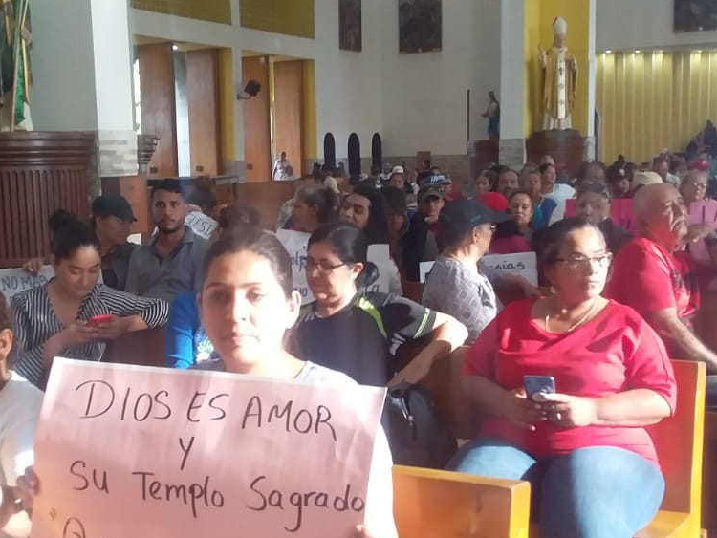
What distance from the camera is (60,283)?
3.69 meters

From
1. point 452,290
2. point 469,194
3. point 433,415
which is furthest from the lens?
point 469,194

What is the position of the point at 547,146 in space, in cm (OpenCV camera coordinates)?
(259, -168, 1444)

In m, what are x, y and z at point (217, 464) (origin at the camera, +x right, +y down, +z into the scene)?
(-0.22, 0.31, 1.62)

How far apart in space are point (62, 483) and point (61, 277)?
2.07 metres

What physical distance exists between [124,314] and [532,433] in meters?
1.54

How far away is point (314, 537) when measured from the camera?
5.16ft

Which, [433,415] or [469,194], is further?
[469,194]

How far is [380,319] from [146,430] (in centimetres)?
169

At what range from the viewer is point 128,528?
5.43ft

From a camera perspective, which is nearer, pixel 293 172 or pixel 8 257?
pixel 8 257

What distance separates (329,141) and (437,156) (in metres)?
3.03

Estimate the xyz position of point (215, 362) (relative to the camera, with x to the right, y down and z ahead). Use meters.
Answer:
(-0.32, 0.21, 2.29)

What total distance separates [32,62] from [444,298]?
4395mm

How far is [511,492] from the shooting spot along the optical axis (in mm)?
1837

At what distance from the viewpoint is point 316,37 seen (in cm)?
2048

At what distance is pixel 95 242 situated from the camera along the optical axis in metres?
3.68

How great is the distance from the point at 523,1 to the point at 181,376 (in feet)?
43.8

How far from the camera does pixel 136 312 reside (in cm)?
368

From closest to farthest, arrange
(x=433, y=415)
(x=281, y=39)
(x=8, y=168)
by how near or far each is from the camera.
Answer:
1. (x=433, y=415)
2. (x=8, y=168)
3. (x=281, y=39)

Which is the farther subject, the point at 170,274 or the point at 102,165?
the point at 102,165

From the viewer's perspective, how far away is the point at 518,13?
46.8ft

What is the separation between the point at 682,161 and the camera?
55.8ft
